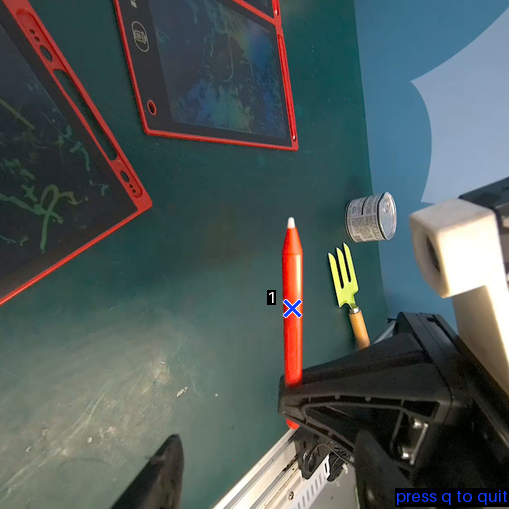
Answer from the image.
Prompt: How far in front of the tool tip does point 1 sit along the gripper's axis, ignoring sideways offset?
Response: 0.051 metres.

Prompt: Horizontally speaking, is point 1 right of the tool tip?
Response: Yes.

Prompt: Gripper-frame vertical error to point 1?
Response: 0.014 metres up.

